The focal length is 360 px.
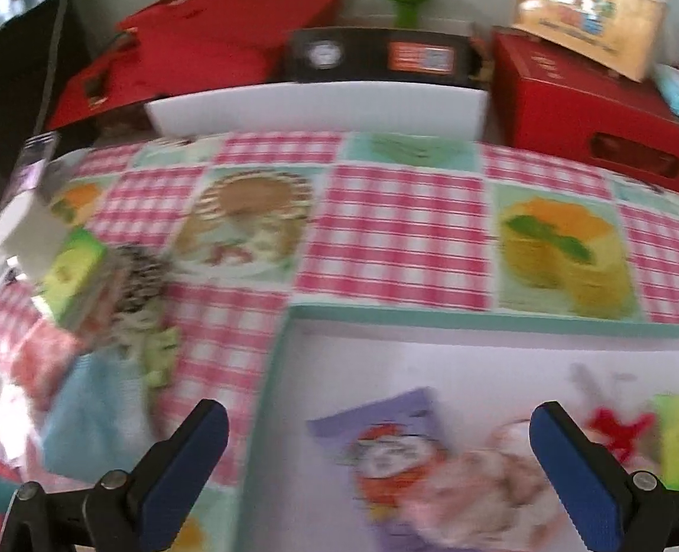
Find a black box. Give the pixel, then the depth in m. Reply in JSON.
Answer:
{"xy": [382, 54], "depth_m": 0.303}

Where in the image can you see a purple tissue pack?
(405,481)

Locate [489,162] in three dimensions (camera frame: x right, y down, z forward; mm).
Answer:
(123, -96, 275)

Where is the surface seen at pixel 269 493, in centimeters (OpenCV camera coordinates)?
(-3.7, 10.7, 15.6)

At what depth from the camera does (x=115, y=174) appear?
343mm

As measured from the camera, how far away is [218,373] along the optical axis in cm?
20.1

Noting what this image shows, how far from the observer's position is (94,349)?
7.68 inches

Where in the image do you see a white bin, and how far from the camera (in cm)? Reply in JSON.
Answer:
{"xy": [315, 107], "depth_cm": 34.8}

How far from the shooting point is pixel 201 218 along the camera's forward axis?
0.280m

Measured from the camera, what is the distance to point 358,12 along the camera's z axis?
1.645 ft

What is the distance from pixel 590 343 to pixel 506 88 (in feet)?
1.121

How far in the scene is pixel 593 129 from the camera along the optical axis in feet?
1.005

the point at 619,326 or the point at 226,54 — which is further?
the point at 226,54

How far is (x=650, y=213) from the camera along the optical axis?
23.0 centimetres

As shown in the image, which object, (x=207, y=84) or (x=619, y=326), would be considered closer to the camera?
(x=619, y=326)

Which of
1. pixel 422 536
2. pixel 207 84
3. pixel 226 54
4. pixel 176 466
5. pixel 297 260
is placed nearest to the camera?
pixel 176 466

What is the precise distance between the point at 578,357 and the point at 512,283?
0.207ft

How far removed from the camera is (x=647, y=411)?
12.8cm

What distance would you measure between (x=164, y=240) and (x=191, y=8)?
1.024ft

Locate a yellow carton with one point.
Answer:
[588, 16]

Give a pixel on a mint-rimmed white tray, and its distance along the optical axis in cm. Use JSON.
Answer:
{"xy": [487, 322], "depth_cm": 17.3}

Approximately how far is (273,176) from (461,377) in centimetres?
21.3
